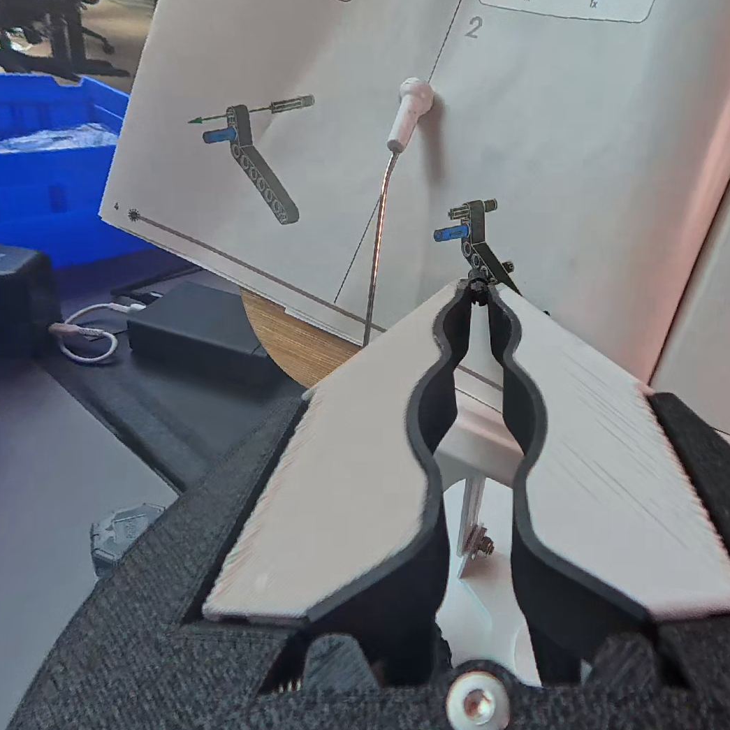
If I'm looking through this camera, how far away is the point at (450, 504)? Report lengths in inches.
~13.6 in

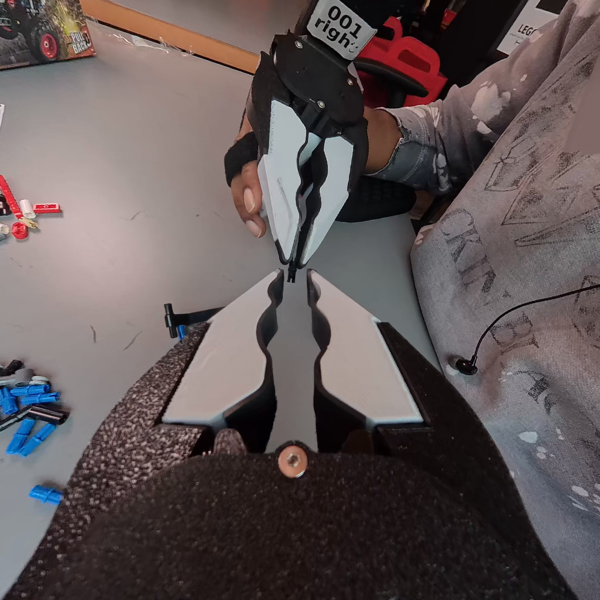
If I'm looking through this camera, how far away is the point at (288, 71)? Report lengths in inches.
~6.5 in

